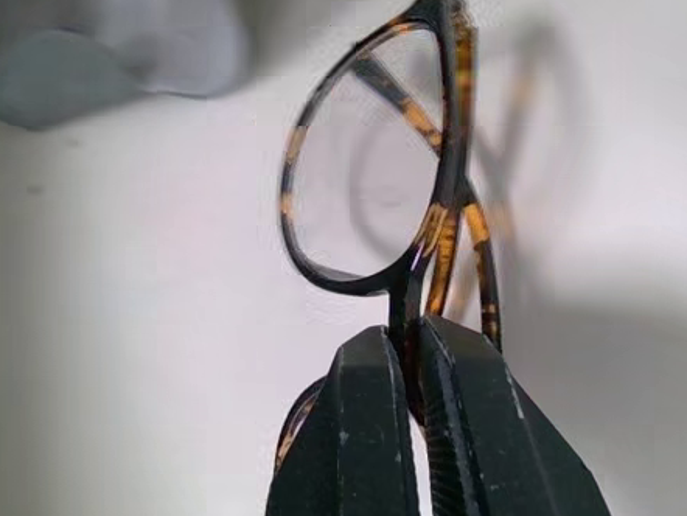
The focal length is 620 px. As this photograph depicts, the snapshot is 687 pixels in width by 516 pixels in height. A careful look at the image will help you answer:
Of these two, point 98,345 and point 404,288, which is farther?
point 98,345

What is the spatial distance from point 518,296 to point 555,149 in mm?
33

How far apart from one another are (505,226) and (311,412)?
7.1 centimetres

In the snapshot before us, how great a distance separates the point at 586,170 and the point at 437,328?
0.058 m

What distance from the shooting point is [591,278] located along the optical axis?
0.388 ft

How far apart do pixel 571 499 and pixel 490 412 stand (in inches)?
0.50

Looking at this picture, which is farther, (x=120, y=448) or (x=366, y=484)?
(x=120, y=448)

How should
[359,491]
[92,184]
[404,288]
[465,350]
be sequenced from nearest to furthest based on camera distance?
[359,491] → [465,350] → [404,288] → [92,184]

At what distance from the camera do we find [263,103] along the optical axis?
16.8 centimetres

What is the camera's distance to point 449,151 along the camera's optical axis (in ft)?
0.358

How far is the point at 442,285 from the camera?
11.7cm

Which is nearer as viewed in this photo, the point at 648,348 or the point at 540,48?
the point at 648,348

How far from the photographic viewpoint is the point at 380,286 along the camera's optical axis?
0.116 metres

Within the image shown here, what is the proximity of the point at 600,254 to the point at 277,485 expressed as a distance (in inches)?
3.27

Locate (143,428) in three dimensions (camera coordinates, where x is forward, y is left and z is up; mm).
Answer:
(154, 51, -44)

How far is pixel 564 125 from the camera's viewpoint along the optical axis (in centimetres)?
13.1

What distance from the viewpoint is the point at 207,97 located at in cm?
17.9

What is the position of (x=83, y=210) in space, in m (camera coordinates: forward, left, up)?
(0.188, 0.079, 0.015)

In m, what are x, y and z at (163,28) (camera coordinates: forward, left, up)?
(0.195, 0.056, 0.071)

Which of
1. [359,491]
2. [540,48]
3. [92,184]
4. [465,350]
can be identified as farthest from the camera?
[92,184]

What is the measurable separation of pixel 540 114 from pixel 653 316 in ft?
0.164

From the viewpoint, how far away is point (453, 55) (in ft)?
0.375

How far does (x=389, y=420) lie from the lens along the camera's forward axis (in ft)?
0.226
